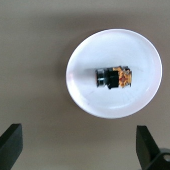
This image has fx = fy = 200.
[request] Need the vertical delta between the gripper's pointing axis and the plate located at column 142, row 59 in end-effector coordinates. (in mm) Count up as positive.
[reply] 34
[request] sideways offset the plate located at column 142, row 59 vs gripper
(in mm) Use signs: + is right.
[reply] 110
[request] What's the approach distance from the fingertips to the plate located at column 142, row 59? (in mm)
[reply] 224
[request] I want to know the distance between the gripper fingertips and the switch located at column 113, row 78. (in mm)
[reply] 205
